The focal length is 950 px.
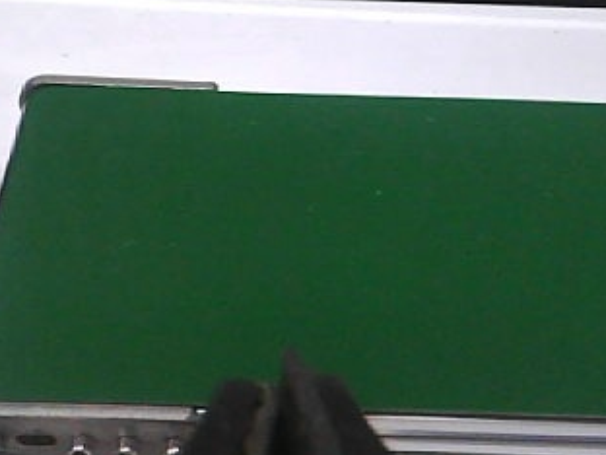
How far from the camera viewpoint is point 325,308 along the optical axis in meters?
0.318

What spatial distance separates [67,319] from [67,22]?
0.866ft

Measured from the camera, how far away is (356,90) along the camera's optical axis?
50.2 cm

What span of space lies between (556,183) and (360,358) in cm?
11.4

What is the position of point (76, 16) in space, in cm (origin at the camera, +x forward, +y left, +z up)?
(52.8, 12.6, 11.7)

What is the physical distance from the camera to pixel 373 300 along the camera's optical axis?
32.2cm

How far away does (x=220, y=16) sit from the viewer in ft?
1.761

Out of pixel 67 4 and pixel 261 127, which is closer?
pixel 261 127

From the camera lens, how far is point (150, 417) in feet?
0.931

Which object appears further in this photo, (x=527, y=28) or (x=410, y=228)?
(x=527, y=28)

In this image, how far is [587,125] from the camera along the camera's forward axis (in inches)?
15.27

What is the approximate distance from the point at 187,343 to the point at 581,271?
13.9 centimetres

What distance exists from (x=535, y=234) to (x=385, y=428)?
0.098 meters

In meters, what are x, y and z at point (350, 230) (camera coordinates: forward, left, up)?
(0.342, -0.017, -0.001)

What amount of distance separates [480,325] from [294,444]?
21.8cm

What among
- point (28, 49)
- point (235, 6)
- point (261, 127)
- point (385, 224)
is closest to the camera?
point (385, 224)

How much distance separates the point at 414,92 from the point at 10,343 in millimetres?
276

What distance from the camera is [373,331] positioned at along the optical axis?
312 millimetres

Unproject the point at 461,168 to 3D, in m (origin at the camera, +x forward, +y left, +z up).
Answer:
(0.367, -0.061, 0.023)

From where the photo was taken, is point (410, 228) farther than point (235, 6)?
No

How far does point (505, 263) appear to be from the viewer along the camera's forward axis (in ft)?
1.102

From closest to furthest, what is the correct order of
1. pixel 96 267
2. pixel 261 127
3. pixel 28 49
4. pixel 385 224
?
1. pixel 96 267
2. pixel 385 224
3. pixel 261 127
4. pixel 28 49

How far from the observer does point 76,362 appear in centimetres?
29.7
